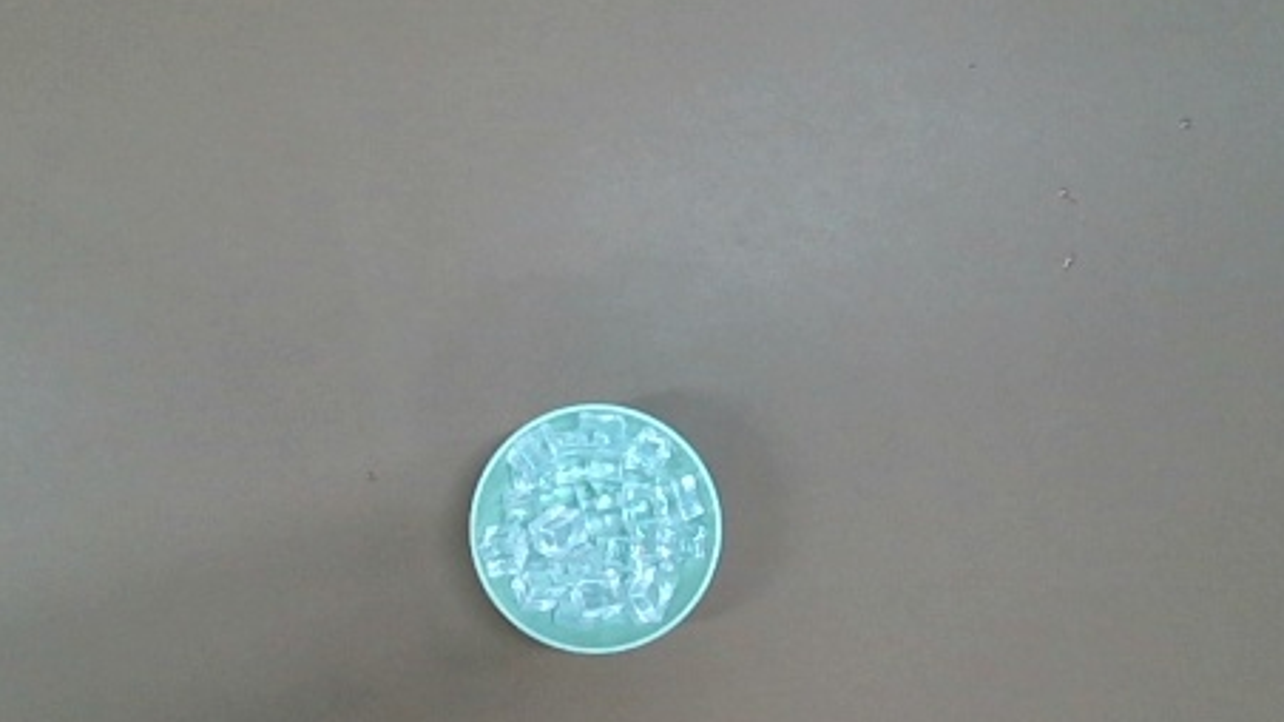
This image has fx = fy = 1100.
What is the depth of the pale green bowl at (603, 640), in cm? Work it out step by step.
Actual size ~ 13.7 cm
Edges: (470, 528), (722, 528)
Apparent size = 722 - 470 = 252 px
Depth = focal length * actual size / apparent size = 1100 * 13.7 / 252 = 59.8 cm
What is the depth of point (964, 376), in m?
0.64
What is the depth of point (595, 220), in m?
0.63
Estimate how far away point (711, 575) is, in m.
0.60
